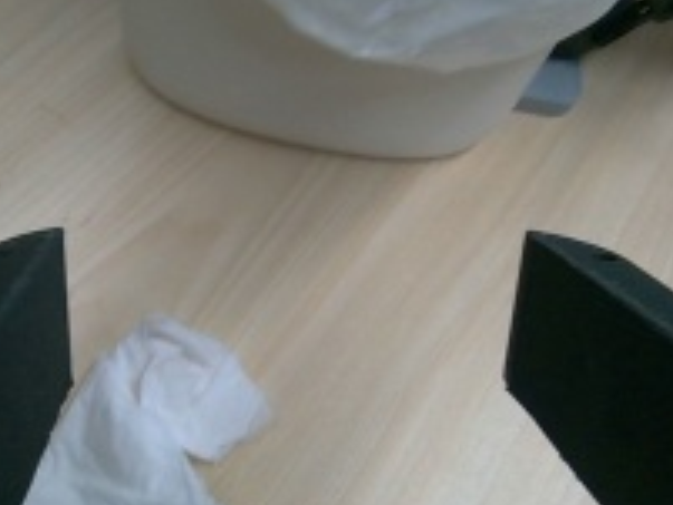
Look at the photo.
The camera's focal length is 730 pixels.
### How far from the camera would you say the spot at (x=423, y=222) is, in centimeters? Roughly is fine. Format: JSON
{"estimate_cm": 31}

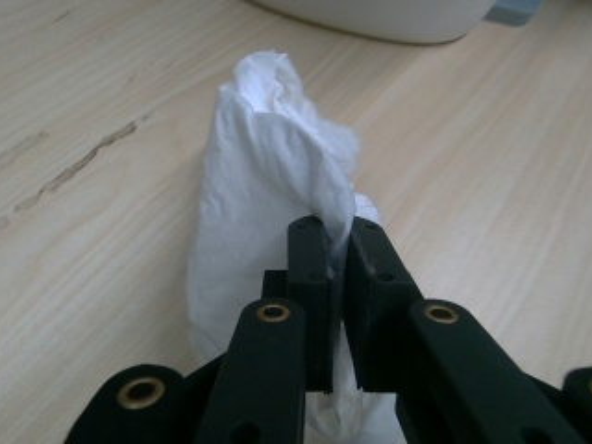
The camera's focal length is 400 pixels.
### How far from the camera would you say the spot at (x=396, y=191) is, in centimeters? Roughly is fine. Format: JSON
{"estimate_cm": 19}

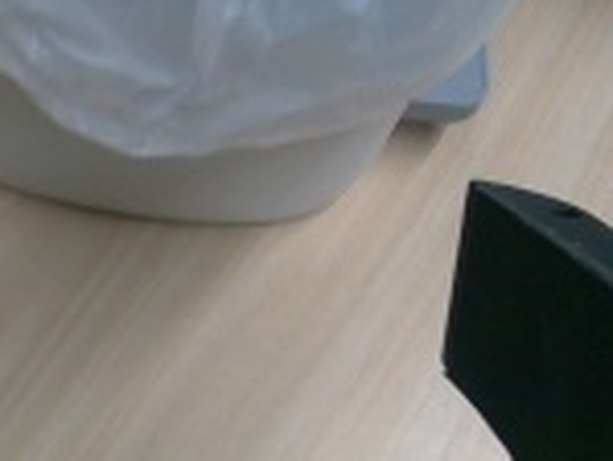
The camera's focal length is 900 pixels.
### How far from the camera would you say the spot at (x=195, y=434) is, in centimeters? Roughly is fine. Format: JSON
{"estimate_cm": 27}

